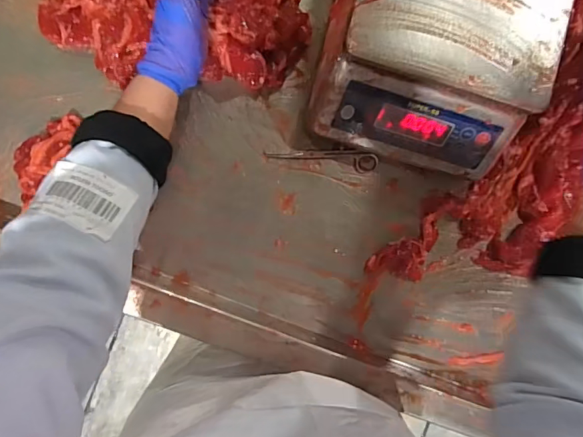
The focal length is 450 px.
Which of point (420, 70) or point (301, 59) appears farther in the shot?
point (301, 59)

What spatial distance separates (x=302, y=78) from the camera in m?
0.53

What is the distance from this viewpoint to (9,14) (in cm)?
48.1

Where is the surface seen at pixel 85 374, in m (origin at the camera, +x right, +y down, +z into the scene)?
(-0.144, 0.108, 0.318)

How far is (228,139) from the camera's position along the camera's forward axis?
0.52 metres

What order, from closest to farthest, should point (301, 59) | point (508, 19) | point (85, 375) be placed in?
point (85, 375) → point (508, 19) → point (301, 59)

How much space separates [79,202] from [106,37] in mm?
233

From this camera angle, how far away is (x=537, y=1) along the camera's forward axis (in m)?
0.46

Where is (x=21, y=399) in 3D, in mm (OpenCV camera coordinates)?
(-144, 95, 243)

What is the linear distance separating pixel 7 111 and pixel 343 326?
45.6cm

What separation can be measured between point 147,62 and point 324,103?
7.61 inches

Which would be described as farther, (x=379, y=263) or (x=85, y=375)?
(x=379, y=263)

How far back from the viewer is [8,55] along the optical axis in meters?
0.48

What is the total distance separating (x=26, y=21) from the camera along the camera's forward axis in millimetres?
483

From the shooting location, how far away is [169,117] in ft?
1.34

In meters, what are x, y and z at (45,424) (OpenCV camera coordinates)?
(-0.133, 0.110, 0.248)

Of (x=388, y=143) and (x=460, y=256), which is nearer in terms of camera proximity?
(x=388, y=143)

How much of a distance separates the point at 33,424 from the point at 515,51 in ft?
1.66

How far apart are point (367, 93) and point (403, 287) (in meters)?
0.24

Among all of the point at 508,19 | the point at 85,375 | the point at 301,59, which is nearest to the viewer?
the point at 85,375

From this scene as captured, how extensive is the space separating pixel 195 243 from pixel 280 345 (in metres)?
0.15

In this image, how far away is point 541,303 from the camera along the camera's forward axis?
40.6cm

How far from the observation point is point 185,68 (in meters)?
0.41
